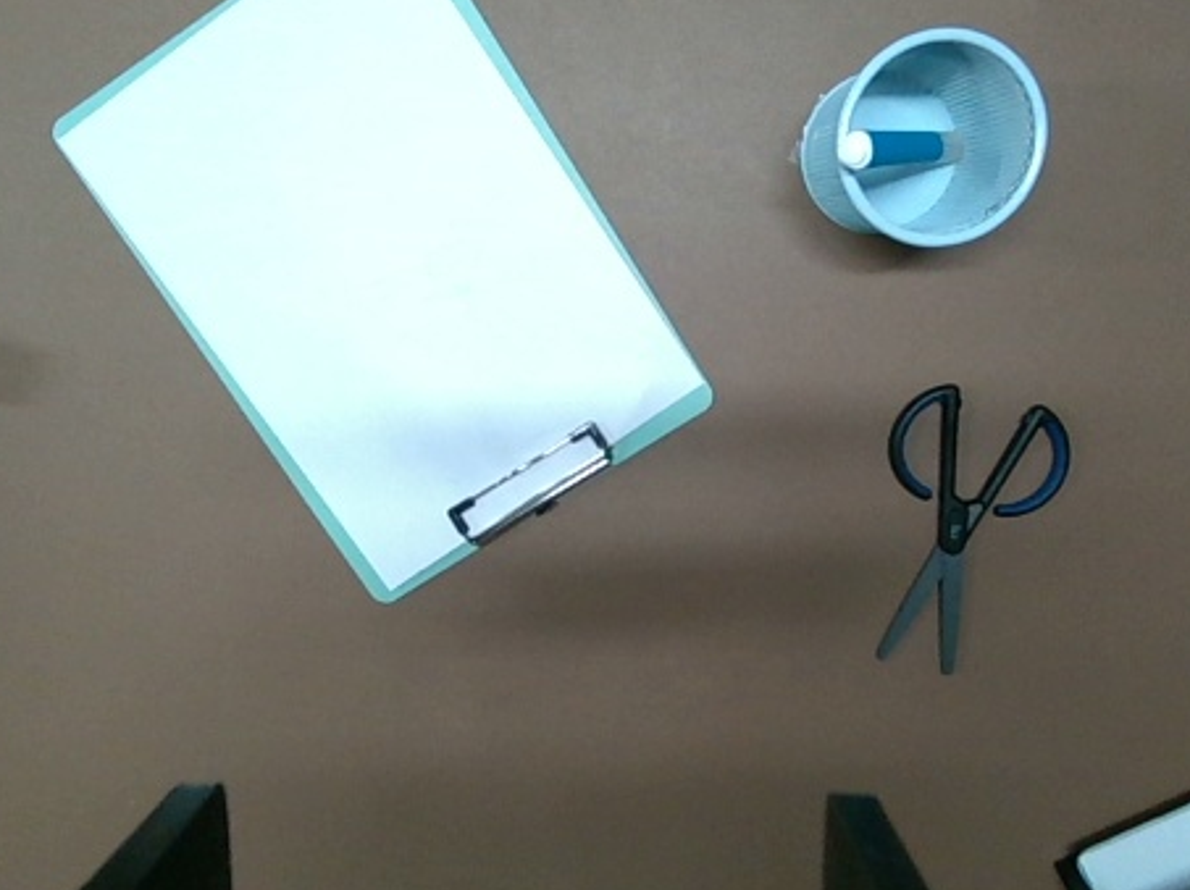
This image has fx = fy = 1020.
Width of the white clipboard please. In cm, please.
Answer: 22.0
